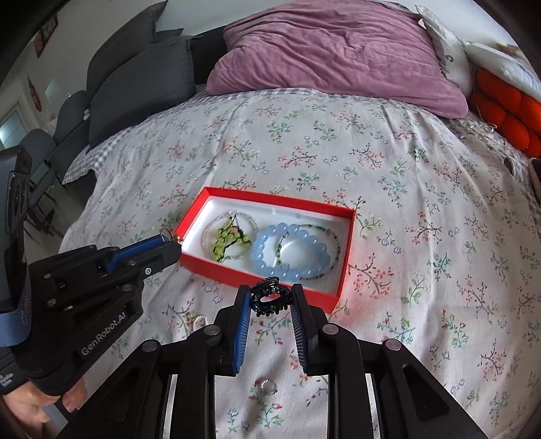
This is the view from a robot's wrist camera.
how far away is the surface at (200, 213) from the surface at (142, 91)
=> 29.3 inches.
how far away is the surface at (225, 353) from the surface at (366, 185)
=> 10.9 inches.
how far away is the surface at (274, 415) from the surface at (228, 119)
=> 19.3 inches.
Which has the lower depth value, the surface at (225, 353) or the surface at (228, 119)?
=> The surface at (225, 353).
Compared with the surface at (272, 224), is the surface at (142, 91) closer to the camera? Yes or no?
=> No.
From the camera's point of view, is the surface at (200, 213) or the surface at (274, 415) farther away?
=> The surface at (200, 213).
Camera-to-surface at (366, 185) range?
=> 10.5 inches.
